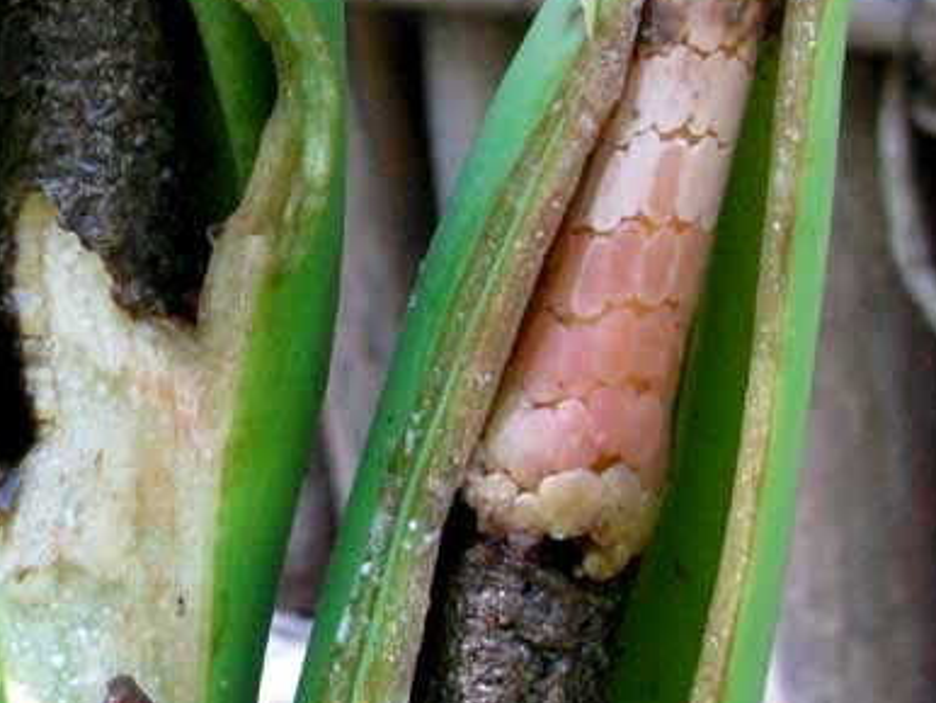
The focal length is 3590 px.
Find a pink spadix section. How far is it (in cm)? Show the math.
Location: (617, 313)
Edge pixels: (549, 532), (694, 52)
Size in the image = √((694 − 549)² + (532 − 52)²) = 501 px
Actual size ≈ 4.2 cm
Distance from the camera = focal length × actual size ÷ size in the image = 3590 × 4.2 ÷ 501 = 30.1 cm
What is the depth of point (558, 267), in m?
0.298
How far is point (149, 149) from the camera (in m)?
0.301
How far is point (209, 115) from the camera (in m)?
0.307
